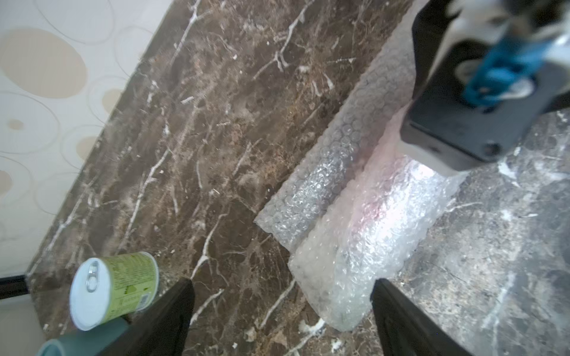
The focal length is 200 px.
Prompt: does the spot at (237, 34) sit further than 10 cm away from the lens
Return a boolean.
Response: true

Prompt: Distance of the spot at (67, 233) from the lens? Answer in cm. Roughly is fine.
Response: 39

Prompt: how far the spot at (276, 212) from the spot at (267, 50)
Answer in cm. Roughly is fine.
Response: 22

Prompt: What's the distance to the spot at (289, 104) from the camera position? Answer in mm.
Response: 257

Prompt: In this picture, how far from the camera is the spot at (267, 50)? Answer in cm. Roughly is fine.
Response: 29

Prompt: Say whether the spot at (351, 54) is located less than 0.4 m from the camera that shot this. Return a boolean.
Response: true

